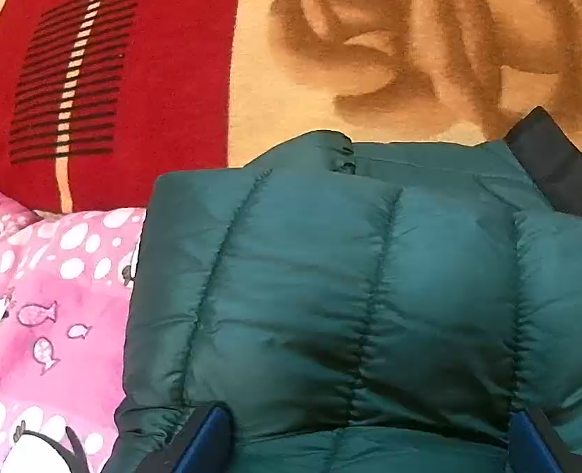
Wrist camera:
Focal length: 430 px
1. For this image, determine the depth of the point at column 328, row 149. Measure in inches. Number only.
7.5
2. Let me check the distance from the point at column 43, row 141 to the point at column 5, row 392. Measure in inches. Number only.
8.0
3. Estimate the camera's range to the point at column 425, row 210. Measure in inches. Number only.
5.4
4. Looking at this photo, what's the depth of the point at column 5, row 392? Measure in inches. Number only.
5.8
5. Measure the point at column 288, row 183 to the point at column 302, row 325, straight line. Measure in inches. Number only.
2.2
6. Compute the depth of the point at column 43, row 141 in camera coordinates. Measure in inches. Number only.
11.2
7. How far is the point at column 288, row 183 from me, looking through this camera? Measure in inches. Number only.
5.9
